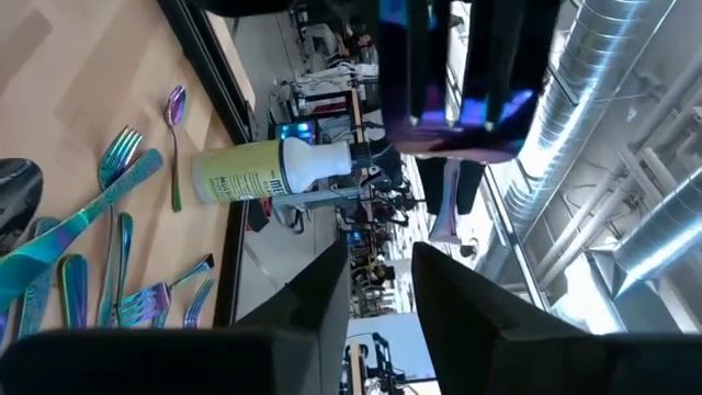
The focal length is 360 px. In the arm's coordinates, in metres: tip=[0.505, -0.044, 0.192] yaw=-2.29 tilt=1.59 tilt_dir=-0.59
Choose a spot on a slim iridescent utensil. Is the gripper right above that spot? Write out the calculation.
Slim iridescent utensil: pixel (30, 259)
Where the gripper would land: left of the picture
Offset right in the picture: about 0.005 m
Offset up in the picture: about 0.084 m
Picture right, in the arm's axes = (cos(yaw), sin(yaw)) = (cos(-2.29), sin(-2.29)) = (-0.659, -0.752)
Picture up, in the arm's axes = (-sin(yaw), cos(yaw)) = (0.752, -0.659)
Move = offset right * picture right + offset up * picture up = 0.005 * (-0.659, -0.752) + 0.084 * (0.752, -0.659) = (0.060, -0.059) m
New position = tip + move = (0.505, -0.044) + (0.060, -0.059) = (0.565, -0.103) m
Distance to move = sqrt(0.060^2 + (-0.059)^2) = 0.084 m
Lined up (within 0.02 m)? 0.084 >= 0.02, so no
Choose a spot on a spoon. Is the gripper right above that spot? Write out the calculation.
Spoon: pixel (173, 111)
Where the gripper would land: left of the picture
Offset right in the picture: about -0.077 m, ignoring height (the point only appears right of the landing spot because of the viewpoint)
Offset up in the picture: about 0.287 m
Picture right, in the arm's axes = (cos(yaw), sin(yaw)) = (cos(-2.29), sin(-2.29)) = (-0.659, -0.752)
Picture up, in the arm's axes = (-sin(yaw), cos(yaw)) = (0.752, -0.659)
Move = offset right * picture right + offset up * picture up = -0.077 * (-0.659, -0.752) + 0.287 * (0.752, -0.659) = (0.267, -0.131) m
New position = tip + move = (0.505, -0.044) + (0.267, -0.131) = (0.772, -0.175) m
Distance to move = sqrt(0.267^2 + (-0.131)^2) = 0.297 m
Lined up (within 0.02 m)? 0.297 >= 0.02, so no
